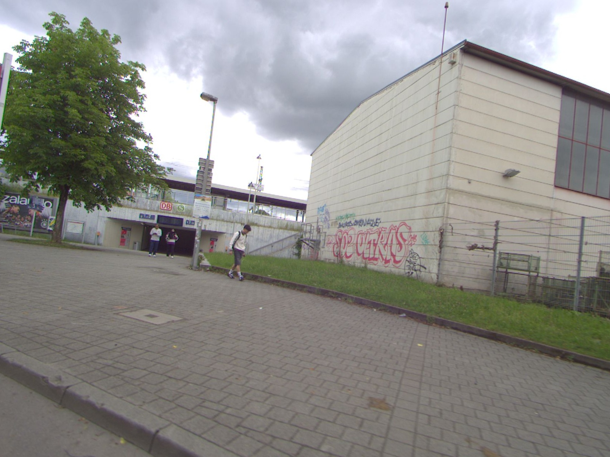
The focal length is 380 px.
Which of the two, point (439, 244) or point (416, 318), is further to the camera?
point (439, 244)

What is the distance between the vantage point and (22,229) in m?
31.5

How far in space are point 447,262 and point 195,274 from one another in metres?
8.75

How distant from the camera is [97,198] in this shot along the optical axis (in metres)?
22.1

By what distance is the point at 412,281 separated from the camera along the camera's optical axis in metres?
13.0

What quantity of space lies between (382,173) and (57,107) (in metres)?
15.3

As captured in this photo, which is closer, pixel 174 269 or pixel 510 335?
pixel 510 335

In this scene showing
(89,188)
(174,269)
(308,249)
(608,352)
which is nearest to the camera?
(608,352)

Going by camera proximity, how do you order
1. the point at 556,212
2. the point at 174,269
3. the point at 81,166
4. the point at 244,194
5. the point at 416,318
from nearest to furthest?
the point at 416,318 < the point at 174,269 < the point at 556,212 < the point at 81,166 < the point at 244,194

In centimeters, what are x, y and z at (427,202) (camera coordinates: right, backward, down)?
(483, -1465, -97)

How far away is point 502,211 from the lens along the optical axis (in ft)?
46.5

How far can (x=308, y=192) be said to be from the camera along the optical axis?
31135mm

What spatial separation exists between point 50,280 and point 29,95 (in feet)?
42.1

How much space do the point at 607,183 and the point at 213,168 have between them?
664 inches

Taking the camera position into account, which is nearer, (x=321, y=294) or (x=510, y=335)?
(x=510, y=335)

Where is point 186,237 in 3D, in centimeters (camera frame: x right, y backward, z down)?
(-1632, -5288, 117)

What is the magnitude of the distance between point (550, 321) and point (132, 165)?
757 inches

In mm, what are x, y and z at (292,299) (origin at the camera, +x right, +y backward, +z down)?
(-258, -8259, 1519)

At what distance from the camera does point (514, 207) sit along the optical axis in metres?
14.3

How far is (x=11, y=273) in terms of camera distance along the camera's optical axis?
7319 millimetres

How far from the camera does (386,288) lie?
9593mm

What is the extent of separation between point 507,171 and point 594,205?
498 centimetres

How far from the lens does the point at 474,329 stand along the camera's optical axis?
6.68m
